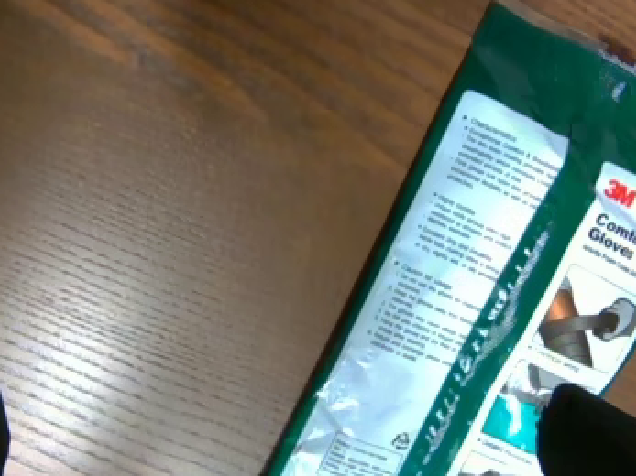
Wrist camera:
The axial distance from the jaws to the teal pack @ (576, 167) is 166 millimetres.
Compared with the fingertips, the teal pack sits off to the side by 133 millimetres right.
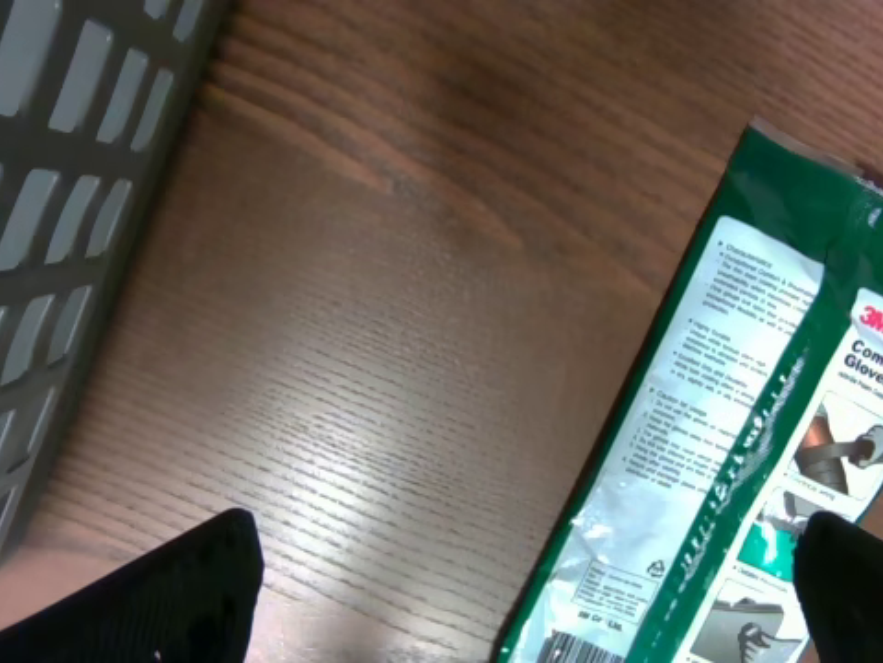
The axial distance from the jaws to the gray basket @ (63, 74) is 76 millimetres.
Compared with the fingertips, the gray basket sits off to the side by 104 millimetres left.
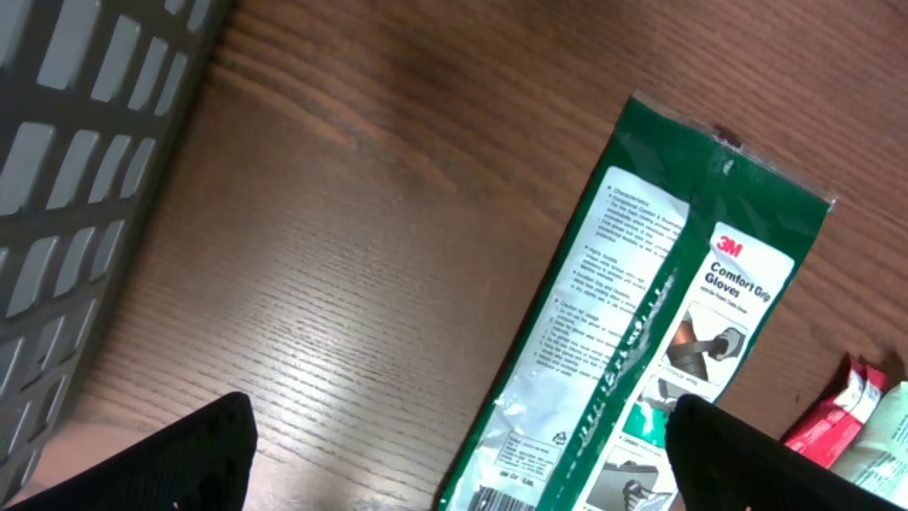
The axial distance from the jaws to the gray basket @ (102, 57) is 76 millimetres.
Compared with the fingertips, the long green pack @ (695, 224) sits off to the side by 132 millimetres right.
